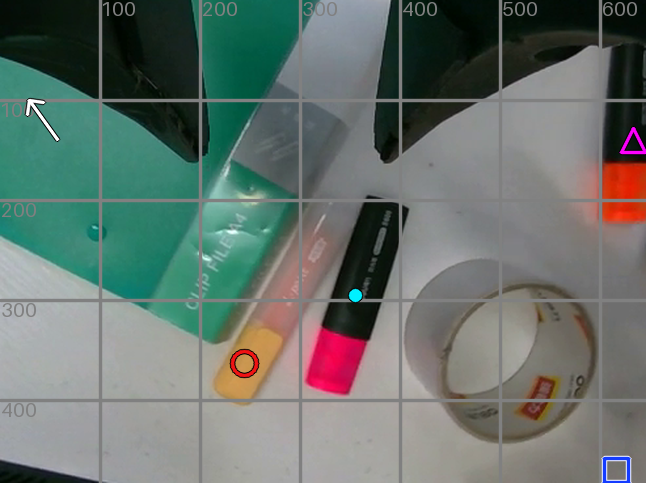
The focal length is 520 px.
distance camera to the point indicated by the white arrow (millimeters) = 220
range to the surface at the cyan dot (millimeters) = 265
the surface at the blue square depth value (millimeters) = 334
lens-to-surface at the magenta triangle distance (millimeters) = 280
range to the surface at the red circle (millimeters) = 259
